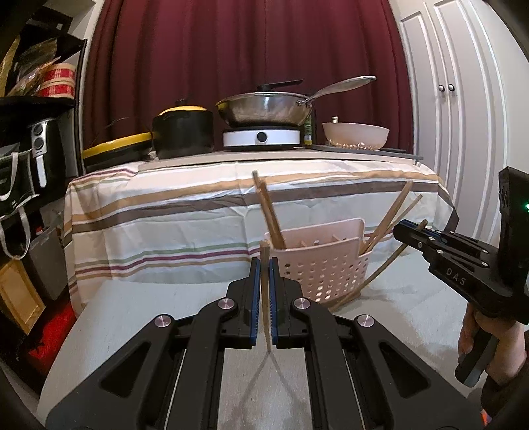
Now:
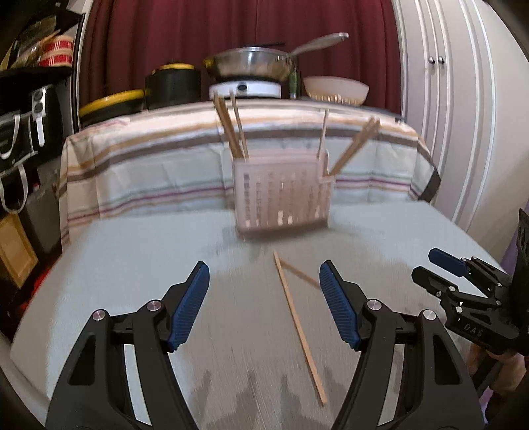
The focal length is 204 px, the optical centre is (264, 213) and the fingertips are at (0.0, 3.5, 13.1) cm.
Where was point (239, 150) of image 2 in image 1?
[282, 241]
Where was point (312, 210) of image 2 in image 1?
[349, 284]
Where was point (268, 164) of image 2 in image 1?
[310, 250]
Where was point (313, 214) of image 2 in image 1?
[349, 288]
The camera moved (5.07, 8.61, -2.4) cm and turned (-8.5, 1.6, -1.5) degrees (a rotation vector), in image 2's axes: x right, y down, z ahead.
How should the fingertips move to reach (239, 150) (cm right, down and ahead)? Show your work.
In image 1: (282, 241)
Lens distortion: small
Corrected for the turn = (282, 241) rotated by (8.5, -1.6, 1.5) degrees = (276, 211)
Shift in y = 211 - 150 = 61 px
Pixels from centre = 211 - 213 = -2 px
Depth = (focal length * move down - pixels from centre * move ahead) / shift = (204 * 8.61 - (-2) * (-2.4)) / 61 = (1756.44 - 4.8) / 61 = 1751.64 / 61 = 28.7 cm
Right of the camera ~ -3.6 cm
Down from the camera ~ -9.1 cm
Offset = (right, down, depth) - fingertips = (-3.6, -9.1, 28.7) - (0.0, 3.5, 13.1) = (-3.6, -12.6, 15.6) cm
Between the fingers? no
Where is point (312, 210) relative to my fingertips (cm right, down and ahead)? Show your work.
In image 1: (349, 284)
Lens distortion: too large to triangulate
Depth by eye ~ 37.2 cm
Right of the camera ~ 8.9 cm
Down from the camera ~ -0.6 cm
Offset = (right, down, depth) - fingertips = (8.9, -0.6, 37.2) - (0.0, 3.5, 13.1) = (8.9, -4.1, 24.1) cm
Between the fingers? no
